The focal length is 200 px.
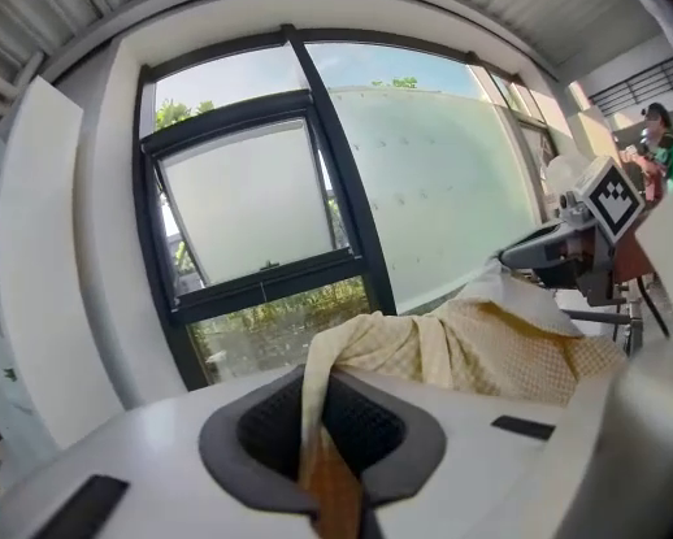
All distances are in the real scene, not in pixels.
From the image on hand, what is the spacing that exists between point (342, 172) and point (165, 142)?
2.747 feet

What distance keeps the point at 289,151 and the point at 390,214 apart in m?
0.59

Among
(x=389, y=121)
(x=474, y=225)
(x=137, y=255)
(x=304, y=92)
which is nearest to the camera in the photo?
(x=137, y=255)

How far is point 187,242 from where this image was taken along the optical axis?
85.3 cm

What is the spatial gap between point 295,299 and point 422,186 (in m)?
0.88

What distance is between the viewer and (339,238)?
887 millimetres

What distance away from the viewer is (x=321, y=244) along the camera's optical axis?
3.031 feet

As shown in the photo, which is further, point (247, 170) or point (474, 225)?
point (474, 225)

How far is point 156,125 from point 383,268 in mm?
1402

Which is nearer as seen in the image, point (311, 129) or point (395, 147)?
point (311, 129)

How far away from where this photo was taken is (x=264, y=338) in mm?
856

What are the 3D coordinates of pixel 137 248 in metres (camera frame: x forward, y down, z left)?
(0.544, -0.087, 0.778)

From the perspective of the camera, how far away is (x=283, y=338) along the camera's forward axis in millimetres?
871

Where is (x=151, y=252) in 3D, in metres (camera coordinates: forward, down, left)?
(0.600, -0.074, 0.755)

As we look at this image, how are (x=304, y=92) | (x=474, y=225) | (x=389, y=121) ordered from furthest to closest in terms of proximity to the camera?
(x=474, y=225), (x=389, y=121), (x=304, y=92)

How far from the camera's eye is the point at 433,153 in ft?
3.26

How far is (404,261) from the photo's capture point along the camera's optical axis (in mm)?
958

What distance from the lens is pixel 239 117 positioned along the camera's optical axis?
0.70m

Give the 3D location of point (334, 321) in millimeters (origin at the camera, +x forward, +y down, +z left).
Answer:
(905, 246, 7)

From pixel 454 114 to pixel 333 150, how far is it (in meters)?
1.01

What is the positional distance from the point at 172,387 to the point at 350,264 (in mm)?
879

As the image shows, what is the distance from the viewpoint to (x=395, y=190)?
941 millimetres

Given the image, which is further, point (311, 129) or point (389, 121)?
point (389, 121)
